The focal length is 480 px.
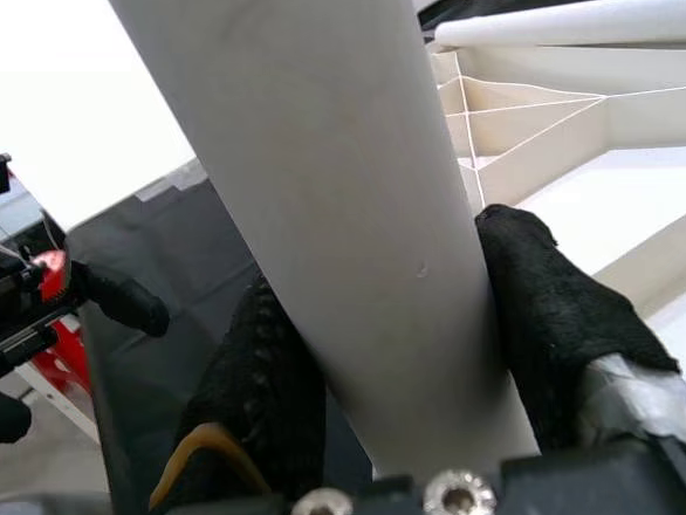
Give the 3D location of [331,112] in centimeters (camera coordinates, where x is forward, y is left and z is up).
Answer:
(5.5, 0.1, 1.7)

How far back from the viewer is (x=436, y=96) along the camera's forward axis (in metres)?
0.063

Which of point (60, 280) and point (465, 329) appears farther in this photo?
point (60, 280)

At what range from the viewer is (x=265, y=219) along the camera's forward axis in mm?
61

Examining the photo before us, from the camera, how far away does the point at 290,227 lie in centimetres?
6.1

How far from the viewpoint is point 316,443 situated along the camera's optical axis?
2.97 inches

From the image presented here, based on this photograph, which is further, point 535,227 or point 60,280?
point 60,280

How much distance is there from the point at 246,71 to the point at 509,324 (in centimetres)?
5.1

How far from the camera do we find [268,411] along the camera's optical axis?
6.3 cm

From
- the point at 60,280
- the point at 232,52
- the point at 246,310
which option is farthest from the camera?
the point at 60,280

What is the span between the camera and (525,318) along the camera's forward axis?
0.065 meters

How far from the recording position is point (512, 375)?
0.075 meters

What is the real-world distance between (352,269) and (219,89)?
27 mm

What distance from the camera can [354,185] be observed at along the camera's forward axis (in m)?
0.057

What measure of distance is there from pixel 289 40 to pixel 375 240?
0.025 metres

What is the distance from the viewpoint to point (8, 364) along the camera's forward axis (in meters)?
0.247

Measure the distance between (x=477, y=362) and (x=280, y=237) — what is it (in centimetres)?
3.8

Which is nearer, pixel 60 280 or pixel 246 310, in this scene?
pixel 246 310

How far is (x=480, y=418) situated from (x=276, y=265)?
45mm

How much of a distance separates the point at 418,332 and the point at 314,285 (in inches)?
0.66

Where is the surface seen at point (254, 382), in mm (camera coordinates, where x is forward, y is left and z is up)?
(63, 12, -17)

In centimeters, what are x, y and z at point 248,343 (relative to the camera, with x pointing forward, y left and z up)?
(6.8, 1.3, -1.2)

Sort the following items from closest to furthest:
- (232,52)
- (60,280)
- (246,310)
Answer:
(232,52) < (246,310) < (60,280)
